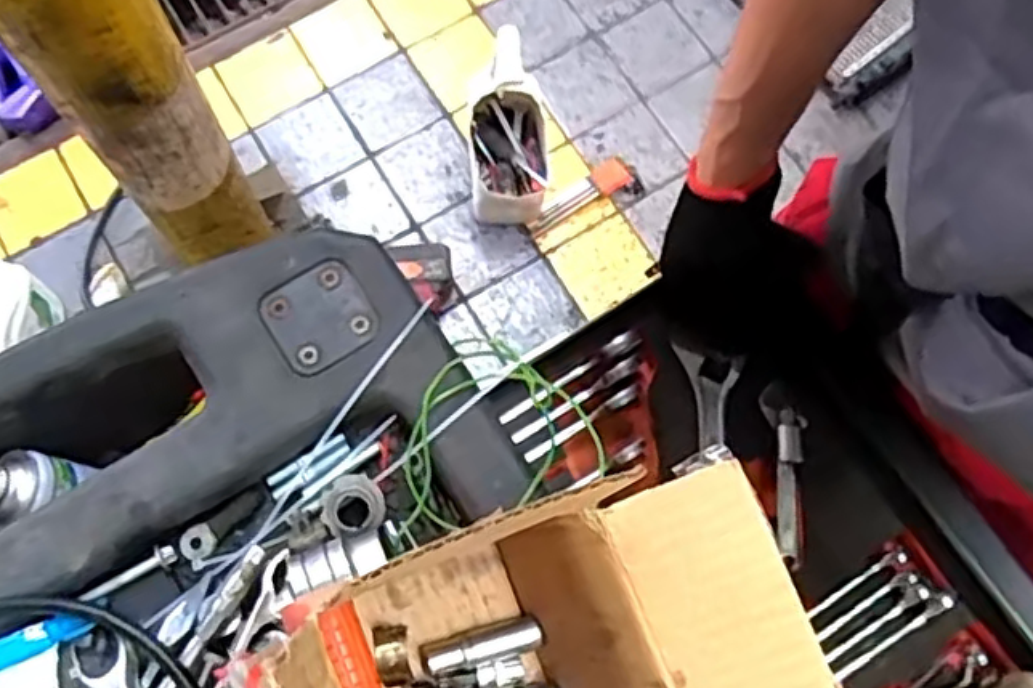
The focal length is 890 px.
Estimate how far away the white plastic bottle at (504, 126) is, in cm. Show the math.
Endpoints: (500, 27), (514, 226)
Physical size ≈ 30.8 cm
Apparent size = √((514 − 500)² + (226 − 27)²) = 199 px
Distance from the camera = focal length × physical size / apparent size = 890 × 30.8 / 199 = 137.7 cm
